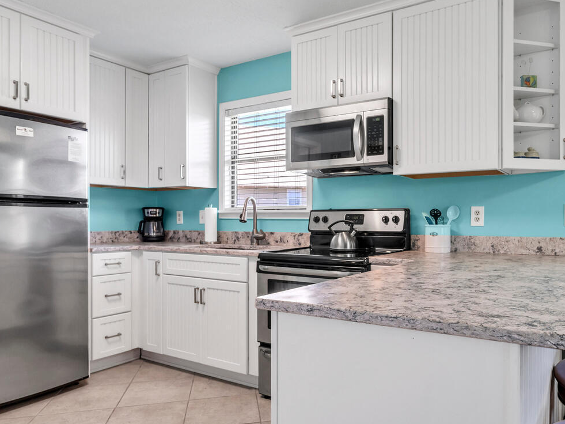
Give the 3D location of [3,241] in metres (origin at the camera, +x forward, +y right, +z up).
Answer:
(2.86, -1.53, -0.18)

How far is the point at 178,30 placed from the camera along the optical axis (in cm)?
335

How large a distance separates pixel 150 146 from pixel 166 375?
74.7 inches

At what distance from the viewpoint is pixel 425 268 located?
5.74 ft

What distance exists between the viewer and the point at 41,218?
302cm

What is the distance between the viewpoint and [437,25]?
245cm

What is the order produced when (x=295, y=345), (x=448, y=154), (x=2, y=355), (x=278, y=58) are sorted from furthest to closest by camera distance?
(x=278, y=58), (x=2, y=355), (x=448, y=154), (x=295, y=345)

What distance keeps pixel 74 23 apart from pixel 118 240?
1.72 meters

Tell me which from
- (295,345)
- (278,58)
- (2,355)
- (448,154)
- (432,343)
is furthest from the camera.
(278,58)

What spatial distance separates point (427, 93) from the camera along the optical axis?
8.19 feet

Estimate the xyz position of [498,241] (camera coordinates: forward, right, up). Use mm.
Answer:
(2499, 1291, -177)

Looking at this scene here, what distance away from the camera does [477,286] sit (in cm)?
120

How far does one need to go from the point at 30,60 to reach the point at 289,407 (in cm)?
291

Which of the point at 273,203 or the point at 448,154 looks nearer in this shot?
the point at 448,154

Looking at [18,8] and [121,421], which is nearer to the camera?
[121,421]

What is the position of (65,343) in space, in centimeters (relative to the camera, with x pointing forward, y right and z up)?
(313, -133, -84)

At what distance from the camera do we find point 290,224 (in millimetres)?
3592

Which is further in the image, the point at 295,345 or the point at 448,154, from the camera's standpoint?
the point at 448,154

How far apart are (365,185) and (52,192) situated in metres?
1.97

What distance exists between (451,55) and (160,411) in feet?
8.57

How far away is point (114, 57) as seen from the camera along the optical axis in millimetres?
3977

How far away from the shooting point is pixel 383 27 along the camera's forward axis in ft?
8.78

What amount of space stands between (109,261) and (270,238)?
116cm
